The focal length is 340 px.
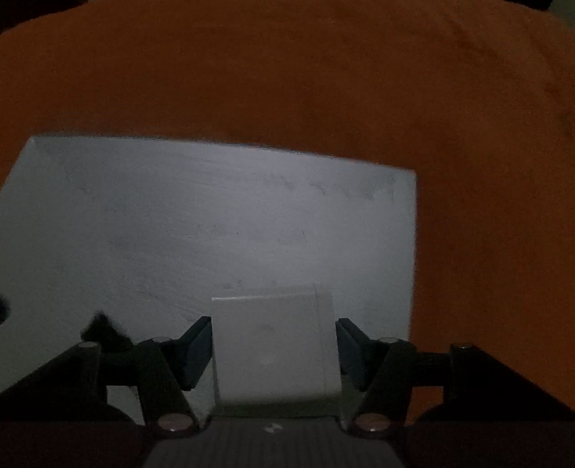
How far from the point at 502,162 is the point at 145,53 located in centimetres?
41.4

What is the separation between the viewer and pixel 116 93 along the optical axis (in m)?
0.325

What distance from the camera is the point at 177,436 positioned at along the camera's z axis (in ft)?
0.173

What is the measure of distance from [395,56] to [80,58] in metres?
0.423

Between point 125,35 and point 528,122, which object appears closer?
point 528,122

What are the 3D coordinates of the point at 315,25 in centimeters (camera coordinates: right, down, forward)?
(3.4, -24.9, 34.9)

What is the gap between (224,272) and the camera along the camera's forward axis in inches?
8.48

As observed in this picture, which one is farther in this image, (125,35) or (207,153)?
(125,35)

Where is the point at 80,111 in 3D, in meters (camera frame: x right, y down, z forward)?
(-0.239, -0.144, 0.320)

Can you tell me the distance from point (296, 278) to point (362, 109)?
0.566 ft

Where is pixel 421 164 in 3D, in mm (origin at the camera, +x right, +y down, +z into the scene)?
(111, -58, 260)

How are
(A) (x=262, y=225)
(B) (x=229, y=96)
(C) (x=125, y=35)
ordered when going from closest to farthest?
1. (A) (x=262, y=225)
2. (B) (x=229, y=96)
3. (C) (x=125, y=35)

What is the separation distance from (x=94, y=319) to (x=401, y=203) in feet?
0.760

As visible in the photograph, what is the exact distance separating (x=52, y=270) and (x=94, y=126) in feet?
0.547

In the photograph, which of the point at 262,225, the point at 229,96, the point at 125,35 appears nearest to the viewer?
the point at 262,225

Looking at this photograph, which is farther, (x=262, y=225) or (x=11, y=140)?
(x=11, y=140)

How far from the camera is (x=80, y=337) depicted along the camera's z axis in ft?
0.668

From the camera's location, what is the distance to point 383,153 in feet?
0.873

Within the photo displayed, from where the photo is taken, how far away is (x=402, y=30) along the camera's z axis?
13.44 inches

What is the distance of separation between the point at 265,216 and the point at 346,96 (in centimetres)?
15.1

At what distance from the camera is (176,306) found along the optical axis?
0.687ft

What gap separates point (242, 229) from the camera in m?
0.226

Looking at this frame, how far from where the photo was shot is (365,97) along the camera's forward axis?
0.963 ft
